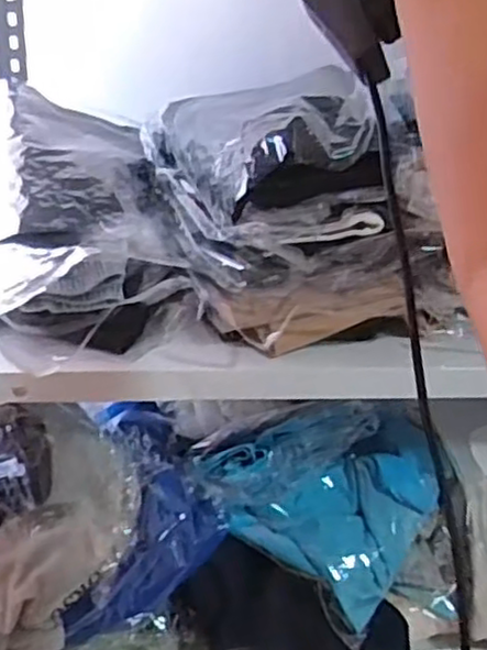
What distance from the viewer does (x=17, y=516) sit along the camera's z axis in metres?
0.738

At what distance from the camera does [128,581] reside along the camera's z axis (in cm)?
76.1

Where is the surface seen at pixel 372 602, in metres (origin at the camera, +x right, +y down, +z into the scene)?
(0.144, 0.311, 0.831)

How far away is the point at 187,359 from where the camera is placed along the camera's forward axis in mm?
705

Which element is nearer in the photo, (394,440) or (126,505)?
(126,505)

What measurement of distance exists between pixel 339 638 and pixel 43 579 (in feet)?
1.068

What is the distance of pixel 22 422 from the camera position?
732 mm

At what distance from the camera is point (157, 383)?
0.692 meters

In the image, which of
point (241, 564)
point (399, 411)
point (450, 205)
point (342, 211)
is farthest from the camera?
point (399, 411)

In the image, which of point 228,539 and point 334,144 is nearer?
point 334,144

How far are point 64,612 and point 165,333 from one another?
0.956 ft

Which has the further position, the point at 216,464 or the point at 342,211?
the point at 216,464

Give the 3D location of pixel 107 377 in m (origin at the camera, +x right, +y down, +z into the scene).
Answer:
(-0.121, 0.047, 0.682)

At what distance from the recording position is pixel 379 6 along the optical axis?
41.5 cm

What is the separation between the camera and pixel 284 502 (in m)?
0.868

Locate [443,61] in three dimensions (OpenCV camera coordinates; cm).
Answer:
(9.1, -12.0, 34.8)

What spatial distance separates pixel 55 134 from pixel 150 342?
26.9cm

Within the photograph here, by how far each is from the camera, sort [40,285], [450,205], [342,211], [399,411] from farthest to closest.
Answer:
1. [399,411]
2. [342,211]
3. [40,285]
4. [450,205]

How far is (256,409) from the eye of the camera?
0.887 meters

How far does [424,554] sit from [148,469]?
35.2 cm

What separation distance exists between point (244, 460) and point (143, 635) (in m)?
0.223

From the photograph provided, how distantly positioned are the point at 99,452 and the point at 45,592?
0.482 ft

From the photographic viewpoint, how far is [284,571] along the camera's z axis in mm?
827
